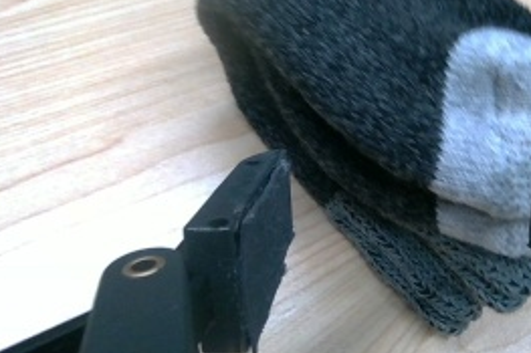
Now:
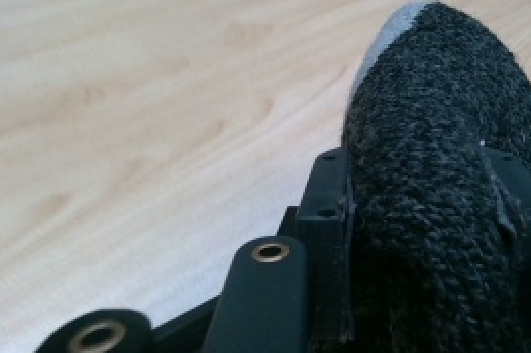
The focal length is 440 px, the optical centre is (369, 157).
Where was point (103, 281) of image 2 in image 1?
[195, 120]
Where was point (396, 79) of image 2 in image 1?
moved
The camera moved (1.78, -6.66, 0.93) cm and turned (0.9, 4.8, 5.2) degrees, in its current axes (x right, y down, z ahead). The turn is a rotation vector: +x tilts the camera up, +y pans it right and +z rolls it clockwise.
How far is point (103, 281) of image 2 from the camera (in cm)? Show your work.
Same point in image 1: (195, 120)
Lens distortion: small
Corrected for the turn = (195, 120) rotated by (-0.9, -4.8, -5.2) degrees = (149, 144)
Parallax in y = 144 − 281 = -137 px
Pixels from centre = 144 − 157 = -13 px
Depth = (focal length × move down − pixels from centre × move ahead) ÷ parallax = (440 × (-6.66) − (-13) × 0.93) ÷ (-137) = (-2930.4 − (-12.09)) ÷ (-137) = -2918.31 ÷ (-137) = 21.3 cm
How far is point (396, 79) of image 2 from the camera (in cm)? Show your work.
Same point in image 1: it moved, so can't triangulate
Estimated depth ≈ 11.4 cm
